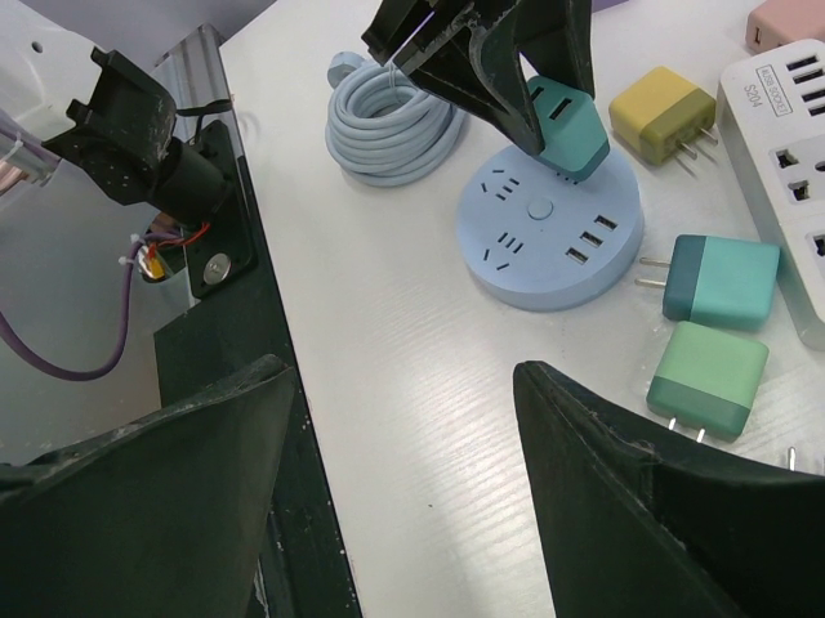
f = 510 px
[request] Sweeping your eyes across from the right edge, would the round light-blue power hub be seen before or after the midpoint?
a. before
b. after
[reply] a
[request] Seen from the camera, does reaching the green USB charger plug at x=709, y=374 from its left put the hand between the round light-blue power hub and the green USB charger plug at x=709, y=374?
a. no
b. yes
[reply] b
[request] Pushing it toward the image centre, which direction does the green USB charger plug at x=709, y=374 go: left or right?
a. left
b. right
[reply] a
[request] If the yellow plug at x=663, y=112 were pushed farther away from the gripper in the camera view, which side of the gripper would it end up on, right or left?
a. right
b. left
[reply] a
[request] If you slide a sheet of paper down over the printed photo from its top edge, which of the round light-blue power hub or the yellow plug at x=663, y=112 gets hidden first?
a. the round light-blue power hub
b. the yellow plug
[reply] b
